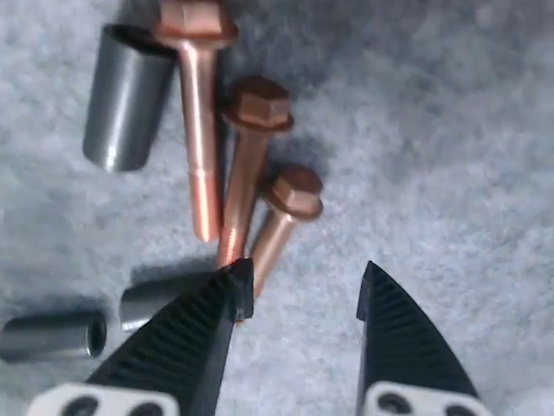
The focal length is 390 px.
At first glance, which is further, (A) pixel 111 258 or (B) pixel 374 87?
(A) pixel 111 258

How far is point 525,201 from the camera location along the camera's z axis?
5.73 inches

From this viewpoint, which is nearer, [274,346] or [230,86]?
[230,86]

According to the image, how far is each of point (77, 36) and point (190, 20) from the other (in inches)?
1.41

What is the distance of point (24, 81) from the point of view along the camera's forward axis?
0.354 feet

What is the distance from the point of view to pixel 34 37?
0.335 feet

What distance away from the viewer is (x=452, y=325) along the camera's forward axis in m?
0.185

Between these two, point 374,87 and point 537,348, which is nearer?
point 374,87

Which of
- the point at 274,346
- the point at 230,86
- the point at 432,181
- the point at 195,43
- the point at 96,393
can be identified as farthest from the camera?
the point at 274,346

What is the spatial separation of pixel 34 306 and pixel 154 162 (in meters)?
0.086

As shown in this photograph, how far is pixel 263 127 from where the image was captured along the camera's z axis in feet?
0.343

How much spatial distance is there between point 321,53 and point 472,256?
0.343 ft

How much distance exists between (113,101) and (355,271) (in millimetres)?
108

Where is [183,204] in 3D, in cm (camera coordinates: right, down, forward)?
(-3.5, -0.1, 13.5)

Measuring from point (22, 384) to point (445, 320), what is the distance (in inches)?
7.94

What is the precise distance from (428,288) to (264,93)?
11.4 centimetres

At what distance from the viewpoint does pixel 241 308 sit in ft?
0.392

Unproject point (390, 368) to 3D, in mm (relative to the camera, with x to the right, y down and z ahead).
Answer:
(22, 34, 83)

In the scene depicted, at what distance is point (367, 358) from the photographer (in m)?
0.086

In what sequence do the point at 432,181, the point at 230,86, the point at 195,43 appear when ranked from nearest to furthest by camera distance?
the point at 195,43 < the point at 230,86 < the point at 432,181

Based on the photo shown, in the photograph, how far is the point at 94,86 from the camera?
0.098m

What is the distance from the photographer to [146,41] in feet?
0.315

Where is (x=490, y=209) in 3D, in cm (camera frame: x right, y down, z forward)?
(7.7, 0.0, 14.7)
